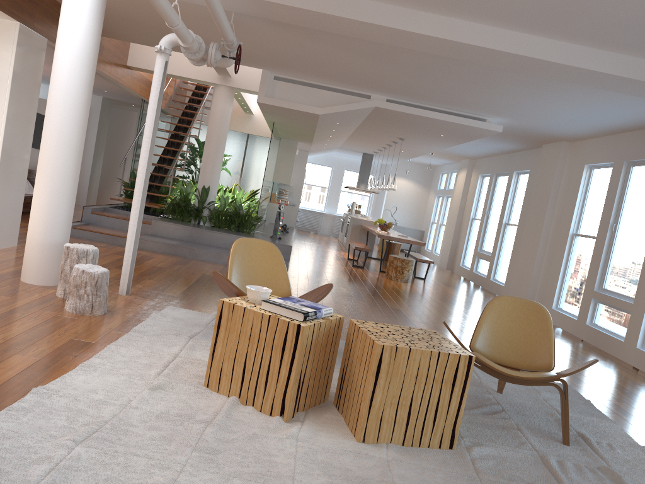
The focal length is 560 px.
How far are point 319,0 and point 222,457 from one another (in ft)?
11.7

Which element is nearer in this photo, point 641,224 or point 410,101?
point 641,224

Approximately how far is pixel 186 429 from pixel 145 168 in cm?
281

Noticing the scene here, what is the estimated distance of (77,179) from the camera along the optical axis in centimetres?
476

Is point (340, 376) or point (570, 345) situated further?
point (570, 345)

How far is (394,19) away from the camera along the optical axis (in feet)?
14.8

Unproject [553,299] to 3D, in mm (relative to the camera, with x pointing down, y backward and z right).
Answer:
(845, -8194, 3386)

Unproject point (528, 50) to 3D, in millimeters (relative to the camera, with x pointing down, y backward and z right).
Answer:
(-1577, -4592, 1691)

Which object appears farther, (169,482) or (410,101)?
(410,101)

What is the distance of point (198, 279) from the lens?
6279 mm

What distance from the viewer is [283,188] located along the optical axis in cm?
1502

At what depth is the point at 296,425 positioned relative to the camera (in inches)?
112

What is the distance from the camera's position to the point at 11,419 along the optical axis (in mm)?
2371

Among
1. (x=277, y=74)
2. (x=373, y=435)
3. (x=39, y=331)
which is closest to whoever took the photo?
(x=373, y=435)

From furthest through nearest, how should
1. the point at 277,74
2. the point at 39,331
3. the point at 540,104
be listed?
the point at 277,74
the point at 540,104
the point at 39,331

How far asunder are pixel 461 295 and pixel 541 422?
5.66 meters

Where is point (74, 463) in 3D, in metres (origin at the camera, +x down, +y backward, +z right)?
(0.84, -2.12, -0.94)

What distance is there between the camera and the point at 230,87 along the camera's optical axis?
8722mm

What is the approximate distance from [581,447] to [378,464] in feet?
4.87

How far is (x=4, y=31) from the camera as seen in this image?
5.42 metres

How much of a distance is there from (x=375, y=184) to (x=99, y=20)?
9375mm

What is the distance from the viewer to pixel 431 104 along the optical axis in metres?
7.71

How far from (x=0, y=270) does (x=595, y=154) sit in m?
7.38
